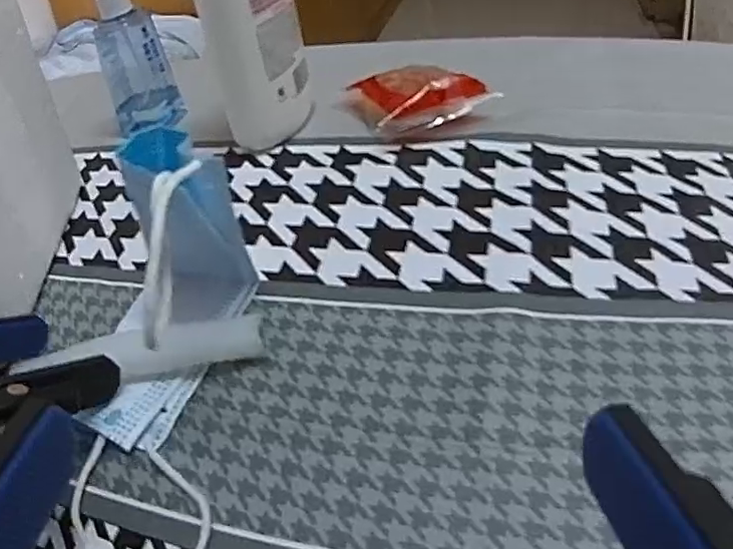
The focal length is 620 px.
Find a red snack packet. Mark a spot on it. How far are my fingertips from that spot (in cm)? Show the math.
Where the fingertips would meet: pixel (332, 399), depth ≈ 12.9 cm
Red snack packet: pixel (412, 97), depth ≈ 33.2 cm
Ahead = object depth − fingertip depth = 33.2 − 12.9 = 20.3 cm
Right of the fingertips ≈ 4.6 cm
Down from the fingertips ≈ -10.9 cm
Straight-line distance = √(ahead² + right² + down²) = √(20.3² + 4.6² + (-10.9)²) = 23.5 cm
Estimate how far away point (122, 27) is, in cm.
37.9
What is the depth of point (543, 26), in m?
2.478
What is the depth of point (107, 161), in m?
0.400
